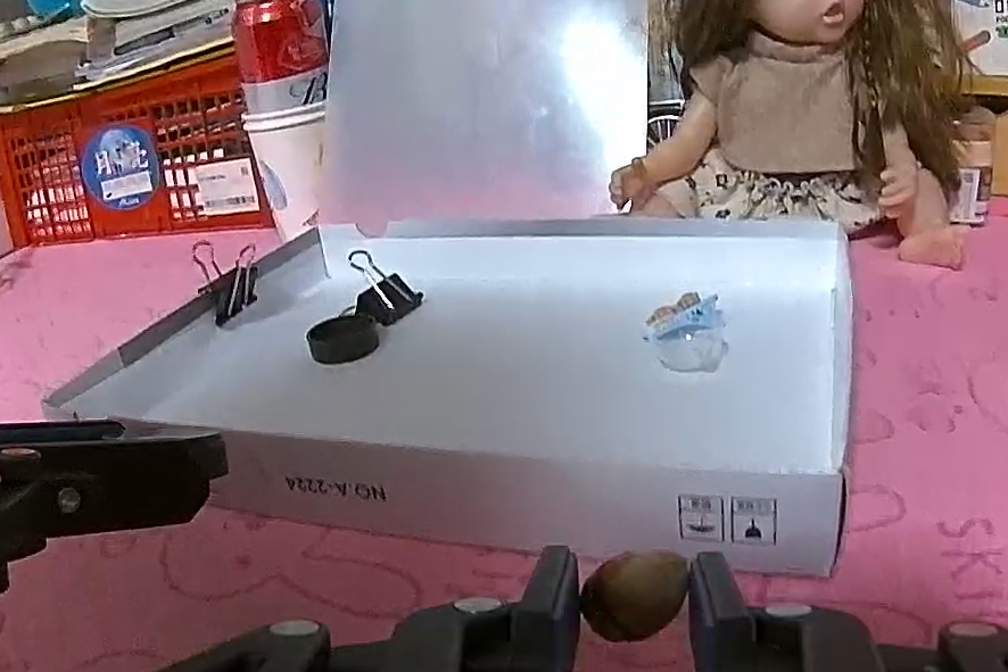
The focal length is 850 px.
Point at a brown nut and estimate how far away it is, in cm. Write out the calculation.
Pixel: (637, 592)
Opposite edges: (634, 553), (634, 640)
Apparent size = 640 - 553 = 87 px
Actual size ≈ 1.5 cm
Distance = focal length * actual size / apparent size = 850 * 1.5 / 87 = 14.7 cm
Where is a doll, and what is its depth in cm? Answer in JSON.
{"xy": [814, 43], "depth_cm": 46.3}
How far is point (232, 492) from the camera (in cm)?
26.9
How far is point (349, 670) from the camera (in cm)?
8.5
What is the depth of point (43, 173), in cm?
67.3
